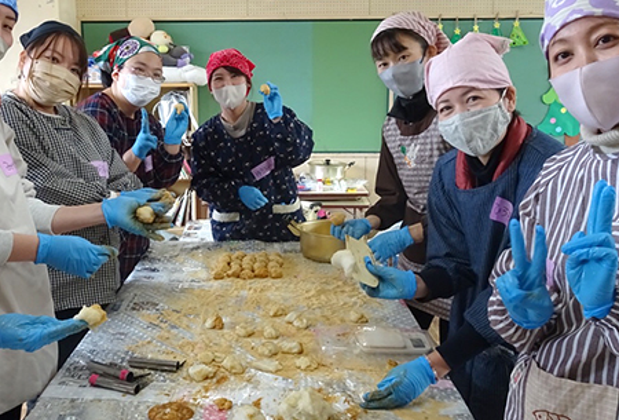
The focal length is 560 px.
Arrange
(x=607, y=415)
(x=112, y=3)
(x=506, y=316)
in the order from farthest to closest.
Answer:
1. (x=112, y=3)
2. (x=506, y=316)
3. (x=607, y=415)

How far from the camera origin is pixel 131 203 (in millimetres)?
1893

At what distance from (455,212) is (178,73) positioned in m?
3.78

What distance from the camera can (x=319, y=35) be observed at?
17.8 ft

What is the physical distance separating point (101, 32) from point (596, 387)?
5.30m

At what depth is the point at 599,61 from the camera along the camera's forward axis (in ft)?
3.73

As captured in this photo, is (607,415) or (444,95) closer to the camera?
(607,415)

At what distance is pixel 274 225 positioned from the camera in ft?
9.41

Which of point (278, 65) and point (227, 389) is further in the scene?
point (278, 65)

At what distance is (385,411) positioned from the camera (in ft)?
4.25

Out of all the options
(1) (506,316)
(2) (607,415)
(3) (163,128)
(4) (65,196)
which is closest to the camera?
(2) (607,415)

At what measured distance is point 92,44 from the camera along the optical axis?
526 centimetres

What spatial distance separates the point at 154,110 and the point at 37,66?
2.82 metres

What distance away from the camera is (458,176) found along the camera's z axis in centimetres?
183

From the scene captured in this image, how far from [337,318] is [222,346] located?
414mm

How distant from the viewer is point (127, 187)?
95.1 inches

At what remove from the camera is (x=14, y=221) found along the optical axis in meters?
1.58

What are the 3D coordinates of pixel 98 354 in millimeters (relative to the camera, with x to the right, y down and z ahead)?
(-584, 400, 1503)

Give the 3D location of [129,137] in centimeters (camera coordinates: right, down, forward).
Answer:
(-93, -38, 286)

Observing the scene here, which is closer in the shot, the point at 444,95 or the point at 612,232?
the point at 612,232

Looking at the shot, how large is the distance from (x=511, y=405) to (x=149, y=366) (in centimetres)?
89

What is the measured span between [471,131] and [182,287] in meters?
1.14

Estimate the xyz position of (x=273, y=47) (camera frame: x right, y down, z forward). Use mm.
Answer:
(-356, -1548, 5409)
